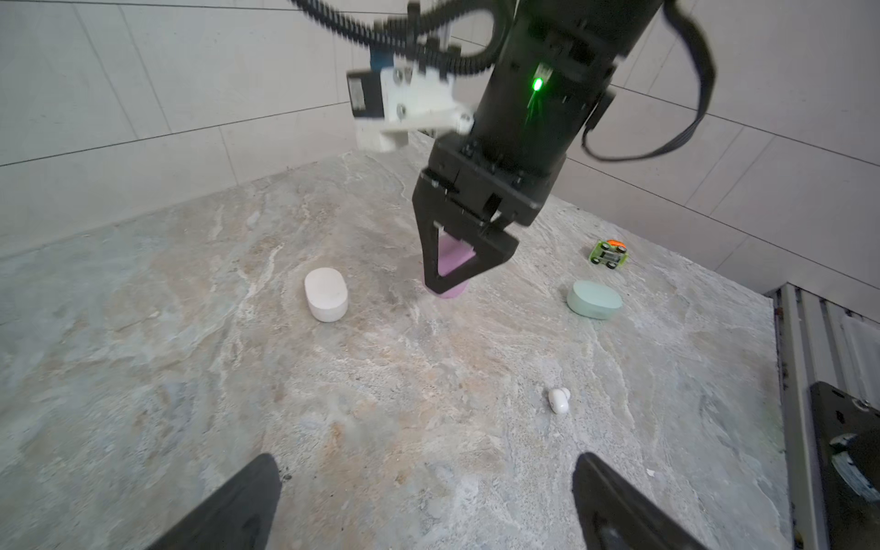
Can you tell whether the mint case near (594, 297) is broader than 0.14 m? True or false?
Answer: False
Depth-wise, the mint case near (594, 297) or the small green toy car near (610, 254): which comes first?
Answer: The mint case, by the look of it.
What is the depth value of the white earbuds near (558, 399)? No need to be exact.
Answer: Roughly 28 cm from the viewpoint.
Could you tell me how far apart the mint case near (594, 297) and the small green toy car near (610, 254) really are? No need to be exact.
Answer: About 12 cm, straight-line.
